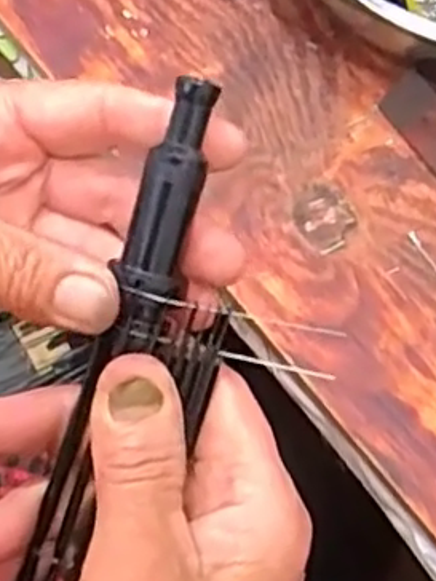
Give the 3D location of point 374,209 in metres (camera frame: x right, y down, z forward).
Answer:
(0.074, -0.038, 0.424)

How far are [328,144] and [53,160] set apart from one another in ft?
0.609

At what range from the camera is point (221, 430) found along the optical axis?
0.260 m

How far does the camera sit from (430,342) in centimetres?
39.8

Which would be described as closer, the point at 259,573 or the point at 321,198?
the point at 259,573

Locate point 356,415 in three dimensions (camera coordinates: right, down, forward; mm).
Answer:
(59, 53, 387)

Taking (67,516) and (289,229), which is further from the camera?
(289,229)

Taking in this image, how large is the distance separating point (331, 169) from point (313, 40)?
0.253 feet

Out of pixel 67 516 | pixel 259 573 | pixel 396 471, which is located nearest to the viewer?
pixel 259 573

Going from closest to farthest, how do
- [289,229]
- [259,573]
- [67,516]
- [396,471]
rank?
[259,573], [67,516], [396,471], [289,229]

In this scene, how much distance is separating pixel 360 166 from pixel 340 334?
0.283 feet

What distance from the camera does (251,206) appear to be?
1.391 ft

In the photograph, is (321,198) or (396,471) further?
(321,198)

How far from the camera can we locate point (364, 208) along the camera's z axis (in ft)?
1.391

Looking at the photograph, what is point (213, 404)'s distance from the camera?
0.871 feet

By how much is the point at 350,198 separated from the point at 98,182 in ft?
0.565

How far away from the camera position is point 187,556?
24.0 cm

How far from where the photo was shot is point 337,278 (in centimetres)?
40.8

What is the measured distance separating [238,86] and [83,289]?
22.0cm

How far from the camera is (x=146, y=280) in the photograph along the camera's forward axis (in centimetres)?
26.0

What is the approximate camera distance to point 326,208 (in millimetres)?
424

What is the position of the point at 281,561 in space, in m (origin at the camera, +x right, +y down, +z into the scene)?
(0.017, 0.070, 0.243)

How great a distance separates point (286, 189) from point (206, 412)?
186 millimetres
